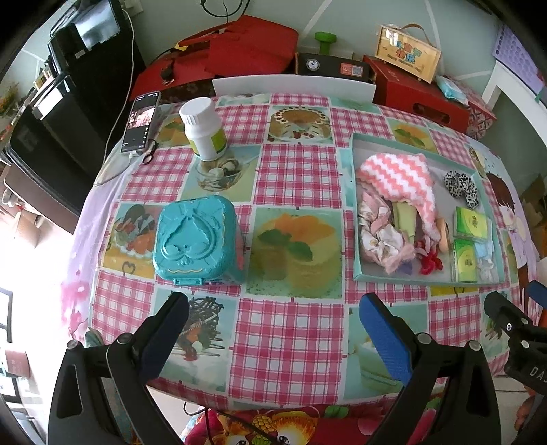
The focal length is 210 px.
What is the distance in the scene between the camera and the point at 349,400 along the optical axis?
0.562ft

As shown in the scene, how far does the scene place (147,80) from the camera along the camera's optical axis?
430 millimetres

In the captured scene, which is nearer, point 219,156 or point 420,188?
point 420,188

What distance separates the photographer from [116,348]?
2.18 inches

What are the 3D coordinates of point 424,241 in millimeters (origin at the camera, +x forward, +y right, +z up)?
(222, 197, -8)

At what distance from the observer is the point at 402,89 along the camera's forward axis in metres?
0.377

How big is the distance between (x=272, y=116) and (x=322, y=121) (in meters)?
0.095

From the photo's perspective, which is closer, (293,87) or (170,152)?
(170,152)

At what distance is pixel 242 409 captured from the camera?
0.579 feet

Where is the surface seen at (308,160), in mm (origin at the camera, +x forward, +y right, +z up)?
(313, 56, 118)

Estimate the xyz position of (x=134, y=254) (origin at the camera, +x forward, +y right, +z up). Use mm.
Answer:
(262, -204, -28)

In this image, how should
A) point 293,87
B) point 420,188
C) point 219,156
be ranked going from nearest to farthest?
point 420,188, point 219,156, point 293,87

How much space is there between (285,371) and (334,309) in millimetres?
89

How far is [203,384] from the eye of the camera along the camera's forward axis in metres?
0.190

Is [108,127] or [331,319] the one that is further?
[108,127]

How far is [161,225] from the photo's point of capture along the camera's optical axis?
0.184m

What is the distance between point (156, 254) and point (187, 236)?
37mm

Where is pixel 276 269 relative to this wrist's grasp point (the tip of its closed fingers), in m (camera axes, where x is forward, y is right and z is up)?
(0.117, 0.004, -0.006)

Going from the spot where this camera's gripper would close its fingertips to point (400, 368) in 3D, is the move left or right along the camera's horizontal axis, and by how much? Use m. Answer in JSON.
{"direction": "right", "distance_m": 0.050}

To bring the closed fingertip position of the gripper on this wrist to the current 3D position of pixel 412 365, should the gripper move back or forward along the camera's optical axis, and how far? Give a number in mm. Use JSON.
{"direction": "back", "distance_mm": 78}

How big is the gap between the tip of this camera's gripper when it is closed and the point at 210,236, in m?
0.076

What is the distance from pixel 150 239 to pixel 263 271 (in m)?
0.175

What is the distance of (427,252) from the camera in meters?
0.215

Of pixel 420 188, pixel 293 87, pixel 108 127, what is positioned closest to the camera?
pixel 420 188

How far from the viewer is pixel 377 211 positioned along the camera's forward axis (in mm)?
227

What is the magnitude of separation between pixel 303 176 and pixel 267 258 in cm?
13.4

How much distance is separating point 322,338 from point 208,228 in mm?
167
